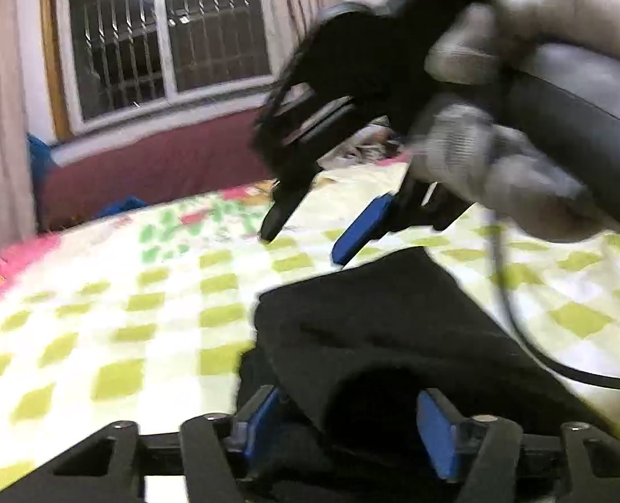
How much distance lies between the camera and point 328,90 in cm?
17.5

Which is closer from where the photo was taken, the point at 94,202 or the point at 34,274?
the point at 34,274

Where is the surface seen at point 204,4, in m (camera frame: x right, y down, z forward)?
(-0.644, -1.467, 2.159)

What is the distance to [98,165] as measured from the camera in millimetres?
1999

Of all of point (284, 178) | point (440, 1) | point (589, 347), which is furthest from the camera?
point (589, 347)

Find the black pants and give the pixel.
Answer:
(379, 334)

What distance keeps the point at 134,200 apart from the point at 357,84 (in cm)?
196.8

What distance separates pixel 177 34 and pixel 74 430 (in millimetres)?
2420

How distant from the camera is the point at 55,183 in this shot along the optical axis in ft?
6.426

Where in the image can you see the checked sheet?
(88, 346)

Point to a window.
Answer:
(163, 15)

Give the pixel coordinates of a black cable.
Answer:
(545, 357)

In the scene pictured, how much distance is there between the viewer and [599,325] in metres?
0.338

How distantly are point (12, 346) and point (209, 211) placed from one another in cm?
66.9

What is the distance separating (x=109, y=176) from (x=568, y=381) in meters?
2.187

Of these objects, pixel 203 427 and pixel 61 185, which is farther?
pixel 61 185

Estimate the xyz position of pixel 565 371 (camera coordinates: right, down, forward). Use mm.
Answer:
(204, 93, 288)

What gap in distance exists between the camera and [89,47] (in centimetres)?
208.8

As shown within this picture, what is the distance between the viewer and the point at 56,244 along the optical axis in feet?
3.663

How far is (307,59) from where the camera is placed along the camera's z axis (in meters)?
0.163

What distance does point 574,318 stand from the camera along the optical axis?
1.197 feet
